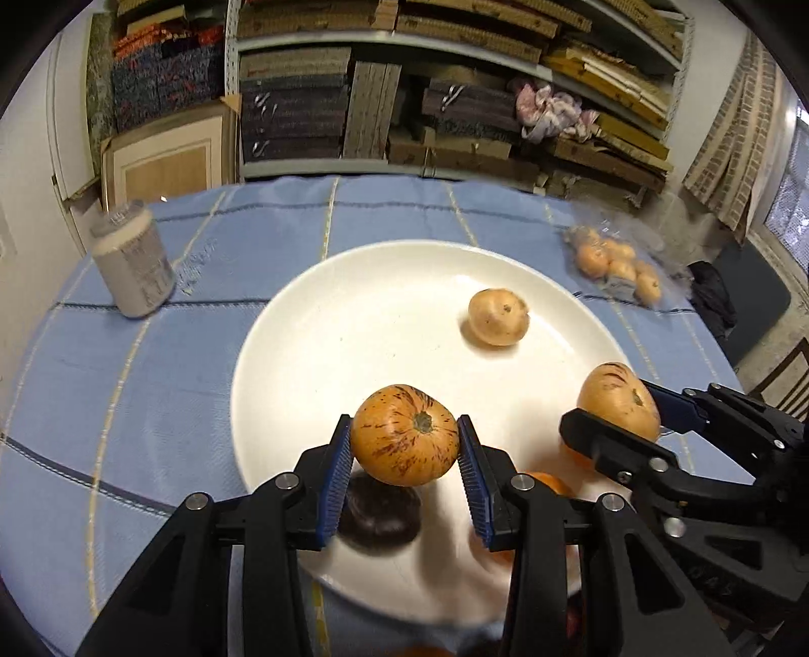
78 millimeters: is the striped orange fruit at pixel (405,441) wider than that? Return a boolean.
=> false
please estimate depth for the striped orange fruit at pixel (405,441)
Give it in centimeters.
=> about 10 centimeters
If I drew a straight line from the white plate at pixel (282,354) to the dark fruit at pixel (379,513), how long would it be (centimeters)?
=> about 11 centimeters
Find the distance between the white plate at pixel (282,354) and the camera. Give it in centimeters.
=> about 17 centimeters
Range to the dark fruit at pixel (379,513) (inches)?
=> about 5 inches
